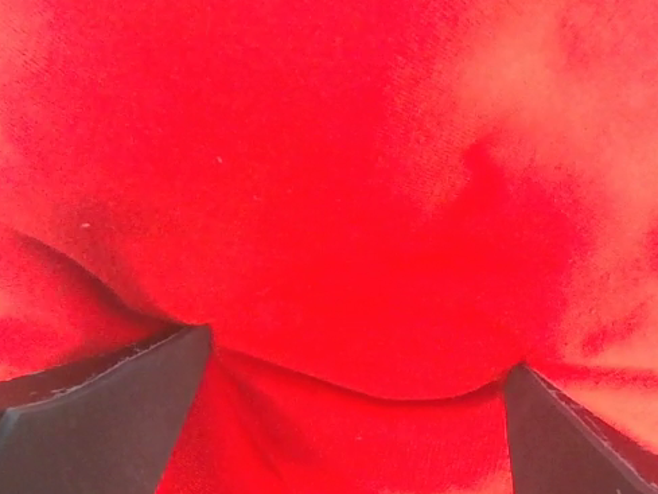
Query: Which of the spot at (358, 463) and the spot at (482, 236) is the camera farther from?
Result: The spot at (358, 463).
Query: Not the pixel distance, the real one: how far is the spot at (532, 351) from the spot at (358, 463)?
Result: 0.055 m.
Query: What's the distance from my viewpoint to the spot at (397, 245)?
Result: 0.119 m.
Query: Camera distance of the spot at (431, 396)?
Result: 0.135 m.
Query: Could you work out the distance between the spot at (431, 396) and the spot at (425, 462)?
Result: 0.021 m.
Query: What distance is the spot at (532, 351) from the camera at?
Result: 0.127 m.
